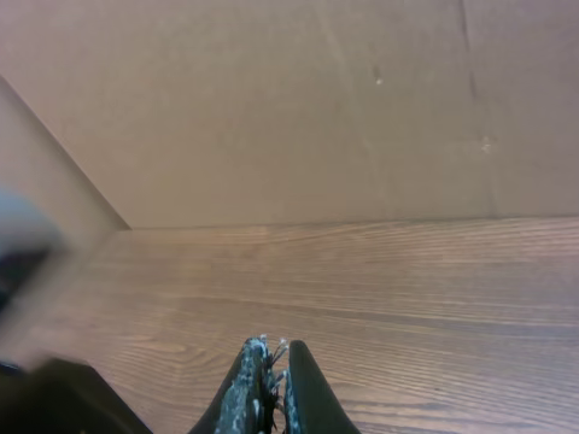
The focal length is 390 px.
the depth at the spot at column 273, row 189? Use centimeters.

65.3 cm

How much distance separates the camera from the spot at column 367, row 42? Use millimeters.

421 mm

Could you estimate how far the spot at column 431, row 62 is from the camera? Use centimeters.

40.9 cm

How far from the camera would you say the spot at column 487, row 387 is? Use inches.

14.6 in

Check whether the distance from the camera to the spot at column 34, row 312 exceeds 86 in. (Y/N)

N

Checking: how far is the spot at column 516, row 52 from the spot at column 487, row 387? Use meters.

0.321 m

